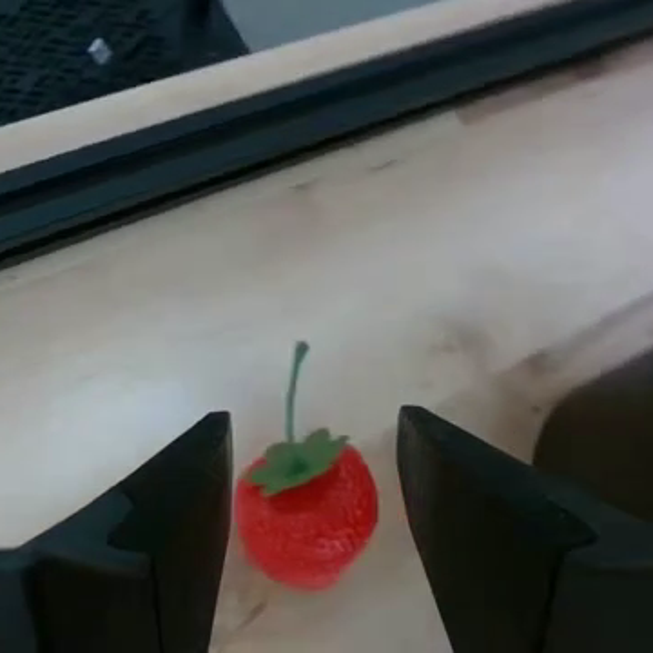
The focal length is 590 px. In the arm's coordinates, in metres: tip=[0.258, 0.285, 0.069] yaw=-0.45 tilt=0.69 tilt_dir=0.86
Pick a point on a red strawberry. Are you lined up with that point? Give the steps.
Red strawberry: at (307, 517)
Where the gripper would land if lowered vertically: (240, 468)
Offset right in the picture ~ 0.008 m
Offset up in the picture ~ -0.015 m
Picture right, in the arm's axes = (cos(yaw), sin(yaw)) = (cos(-0.45), sin(-0.45)) = (0.900, -0.435)
Picture up, in the arm's axes = (-sin(yaw), cos(yaw)) = (0.435, 0.900)
Move = offset right * picture right + offset up * picture up = 0.008 * (0.900, -0.435) + (-0.015) * (0.435, 0.900) = (0.001, -0.017) m
Goal = tip + move = (0.258, 0.285) + (0.001, -0.017) = (0.259, 0.268) m
Distance to move = sqrt(0.001**2 + (-0.017)**2) = 0.017 m
Lined up (within 0.02 m)? 0.017 < 0.02, so yes
